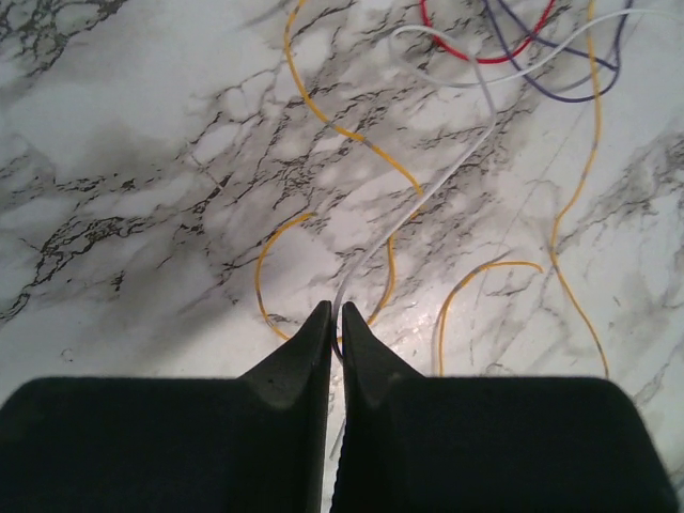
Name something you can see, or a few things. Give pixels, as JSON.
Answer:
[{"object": "thin white strand", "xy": [428, 192]}]

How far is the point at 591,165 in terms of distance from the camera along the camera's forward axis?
0.744 feet

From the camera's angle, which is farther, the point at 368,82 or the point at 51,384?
the point at 368,82

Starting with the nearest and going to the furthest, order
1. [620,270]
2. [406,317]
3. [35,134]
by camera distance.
[35,134]
[406,317]
[620,270]

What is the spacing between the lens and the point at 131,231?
0.16 meters

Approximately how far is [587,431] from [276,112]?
6.32 inches

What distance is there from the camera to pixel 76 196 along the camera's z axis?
14.8cm

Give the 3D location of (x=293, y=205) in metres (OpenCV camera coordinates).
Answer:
(-0.020, -0.022, 0.175)

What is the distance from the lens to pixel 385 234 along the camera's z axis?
7.51 inches

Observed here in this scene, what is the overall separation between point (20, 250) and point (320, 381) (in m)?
0.13

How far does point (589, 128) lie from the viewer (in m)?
0.22

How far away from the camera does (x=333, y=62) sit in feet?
0.57

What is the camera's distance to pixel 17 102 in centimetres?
13.9

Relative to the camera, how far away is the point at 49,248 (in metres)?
0.15

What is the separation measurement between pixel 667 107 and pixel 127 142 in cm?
28.5

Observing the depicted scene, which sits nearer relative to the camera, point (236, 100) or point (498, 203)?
point (236, 100)

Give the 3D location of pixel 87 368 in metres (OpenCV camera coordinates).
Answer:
(-0.096, 0.041, 0.156)

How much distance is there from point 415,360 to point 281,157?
0.11 m
